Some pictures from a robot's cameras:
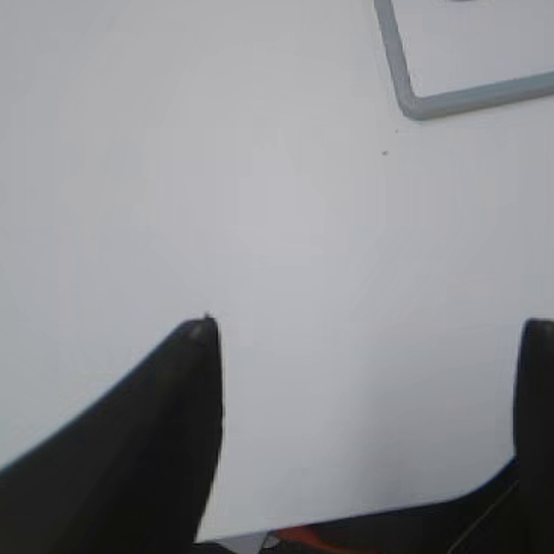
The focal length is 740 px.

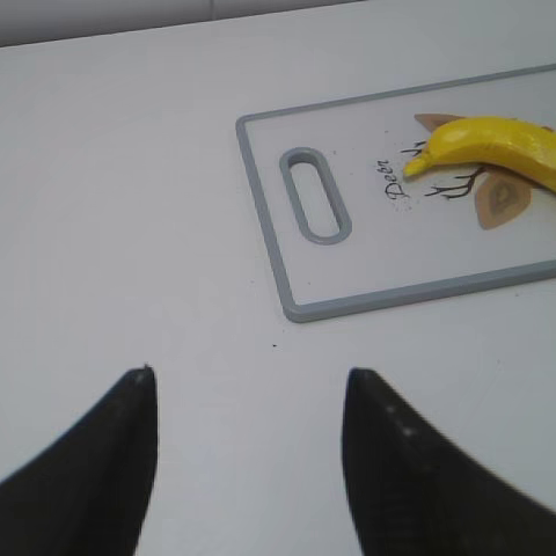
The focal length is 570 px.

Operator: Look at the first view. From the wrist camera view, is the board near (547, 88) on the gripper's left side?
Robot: no
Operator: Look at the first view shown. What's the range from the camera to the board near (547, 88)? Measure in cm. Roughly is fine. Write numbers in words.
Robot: thirty-six centimetres
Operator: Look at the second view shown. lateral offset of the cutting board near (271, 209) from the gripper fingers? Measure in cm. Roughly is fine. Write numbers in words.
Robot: two centimetres to the right
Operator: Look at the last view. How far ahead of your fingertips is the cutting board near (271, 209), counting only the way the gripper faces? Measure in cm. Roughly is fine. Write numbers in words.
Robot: thirty-four centimetres
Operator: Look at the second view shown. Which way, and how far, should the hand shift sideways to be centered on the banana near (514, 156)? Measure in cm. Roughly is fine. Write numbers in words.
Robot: twenty-one centimetres to the right
